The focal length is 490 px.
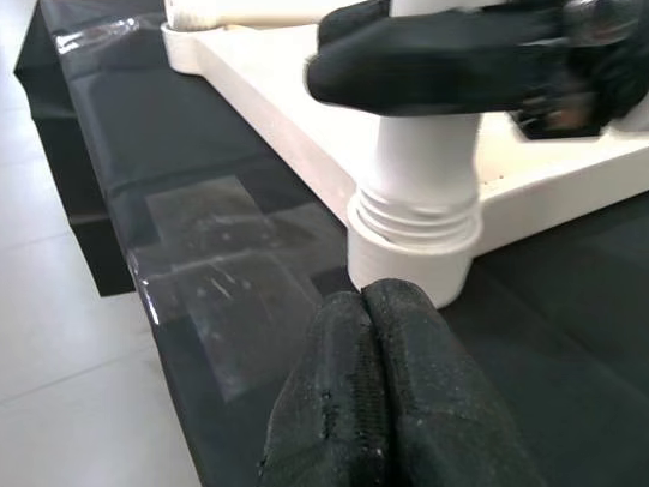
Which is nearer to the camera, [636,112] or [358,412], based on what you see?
[358,412]

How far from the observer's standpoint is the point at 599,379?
19.9 centimetres

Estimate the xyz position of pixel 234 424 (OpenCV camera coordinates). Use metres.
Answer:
(-0.034, 0.069, 0.183)

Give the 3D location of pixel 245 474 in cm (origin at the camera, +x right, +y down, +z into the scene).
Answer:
(-2.8, 8.1, 16.8)

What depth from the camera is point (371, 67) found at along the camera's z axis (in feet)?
0.396

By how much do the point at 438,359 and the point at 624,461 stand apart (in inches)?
6.06

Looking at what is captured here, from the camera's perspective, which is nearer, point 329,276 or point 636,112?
point 636,112

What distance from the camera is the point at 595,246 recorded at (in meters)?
0.265

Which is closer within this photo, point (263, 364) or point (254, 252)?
point (263, 364)

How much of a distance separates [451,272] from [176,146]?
222mm

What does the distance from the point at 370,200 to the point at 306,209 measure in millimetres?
104

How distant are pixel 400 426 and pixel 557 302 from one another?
201 millimetres

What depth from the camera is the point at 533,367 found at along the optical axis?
20.2 centimetres

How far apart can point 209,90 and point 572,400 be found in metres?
0.350

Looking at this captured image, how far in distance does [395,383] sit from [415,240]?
12.4 cm

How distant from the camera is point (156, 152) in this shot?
0.331 metres

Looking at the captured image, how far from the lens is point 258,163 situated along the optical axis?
0.328 metres

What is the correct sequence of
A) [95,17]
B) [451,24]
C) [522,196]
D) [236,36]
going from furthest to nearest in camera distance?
[95,17] → [236,36] → [522,196] → [451,24]

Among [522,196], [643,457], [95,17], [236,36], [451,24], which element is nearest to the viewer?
[451,24]

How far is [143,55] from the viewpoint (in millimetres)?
444

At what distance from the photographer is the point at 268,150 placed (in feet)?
1.122

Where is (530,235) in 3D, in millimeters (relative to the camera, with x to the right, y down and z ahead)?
(115, -4, 268)

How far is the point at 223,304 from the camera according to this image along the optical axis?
0.755ft
